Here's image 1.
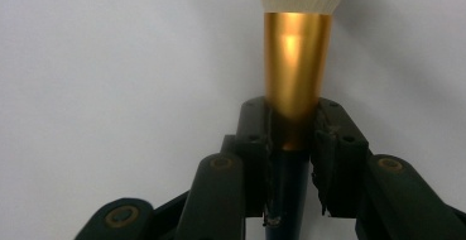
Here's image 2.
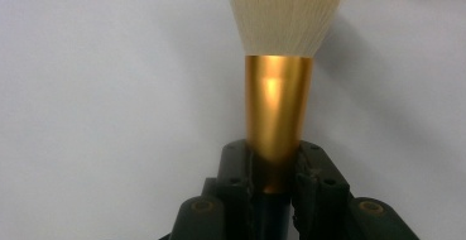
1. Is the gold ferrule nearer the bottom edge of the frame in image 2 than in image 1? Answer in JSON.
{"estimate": "yes"}
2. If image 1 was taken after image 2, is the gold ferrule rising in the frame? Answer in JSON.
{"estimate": "yes"}
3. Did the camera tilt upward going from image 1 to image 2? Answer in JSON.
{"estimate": "yes"}
